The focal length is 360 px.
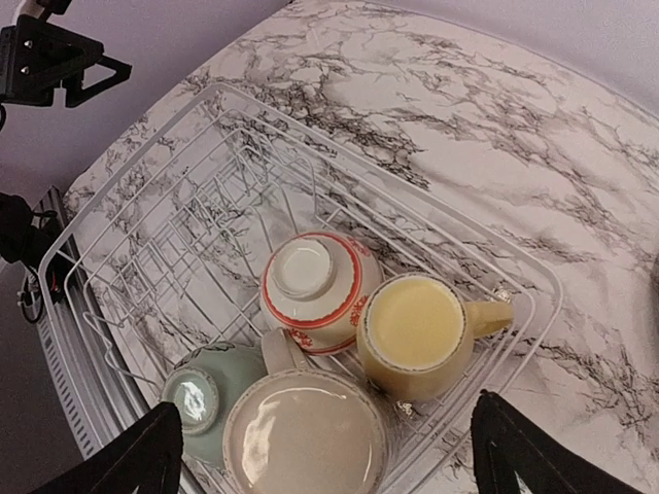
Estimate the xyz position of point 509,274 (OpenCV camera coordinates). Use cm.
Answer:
(17.5, 2.8, 29.9)

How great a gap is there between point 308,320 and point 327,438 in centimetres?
13.0

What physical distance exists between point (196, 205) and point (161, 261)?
87 millimetres

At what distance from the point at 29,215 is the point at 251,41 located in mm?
521

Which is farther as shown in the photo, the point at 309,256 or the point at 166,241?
the point at 166,241

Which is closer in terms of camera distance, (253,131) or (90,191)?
(253,131)

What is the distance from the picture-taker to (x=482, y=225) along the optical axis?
1.071 ft

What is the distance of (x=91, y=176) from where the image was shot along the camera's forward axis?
570 mm

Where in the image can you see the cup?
[417,329]

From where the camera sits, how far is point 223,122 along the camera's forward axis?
1.676 feet

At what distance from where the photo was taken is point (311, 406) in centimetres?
14.1

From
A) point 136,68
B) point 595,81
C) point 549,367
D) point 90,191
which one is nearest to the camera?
point 549,367

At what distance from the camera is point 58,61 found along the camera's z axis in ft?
0.644

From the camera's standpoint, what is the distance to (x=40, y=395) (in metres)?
0.374

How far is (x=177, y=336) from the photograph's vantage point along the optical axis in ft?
1.189

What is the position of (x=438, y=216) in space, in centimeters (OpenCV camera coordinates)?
(11.8, -2.8, 34.7)

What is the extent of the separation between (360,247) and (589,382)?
0.791 feet

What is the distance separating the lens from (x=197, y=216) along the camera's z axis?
43.4 cm
